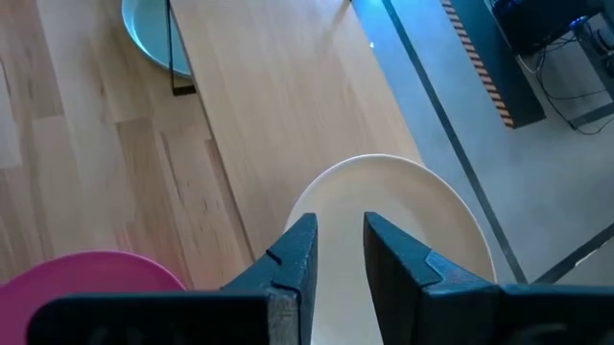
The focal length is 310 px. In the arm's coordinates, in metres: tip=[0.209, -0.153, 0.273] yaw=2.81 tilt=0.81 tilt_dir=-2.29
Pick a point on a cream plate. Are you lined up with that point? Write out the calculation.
Cream plate: at (380, 183)
Where the gripper would land if lowered vertically: (231, 274)
Gap right in the image ~ 0.096 m
Gap up in the image ~ 0.067 m
Image right, in the arm's axes = (cos(yaw), sin(yaw)) = (cos(2.81), sin(2.81)) = (-0.946, 0.326)
Image up, in the arm's axes = (-sin(yaw), cos(yaw)) = (-0.326, -0.946)
Move = gap right * image right + gap up * image up = 0.096 * (-0.946, 0.326) + 0.067 * (-0.326, -0.946) = (-0.113, -0.032) m
Goal = tip + move = (0.209, -0.153) + (-0.113, -0.032) = (0.096, -0.185) m
Distance to move = sqrt((-0.113)**2 + (-0.032)**2) = 0.117 m
Lined up (within 0.02 m)? 0.117 >= 0.02, so no
